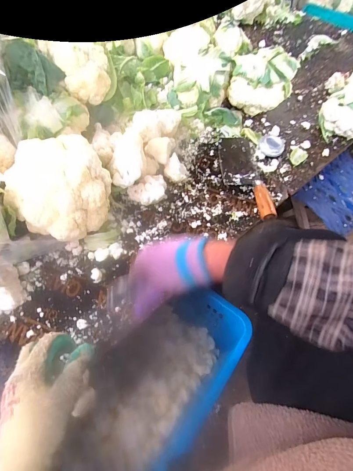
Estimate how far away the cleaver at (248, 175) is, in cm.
64.6
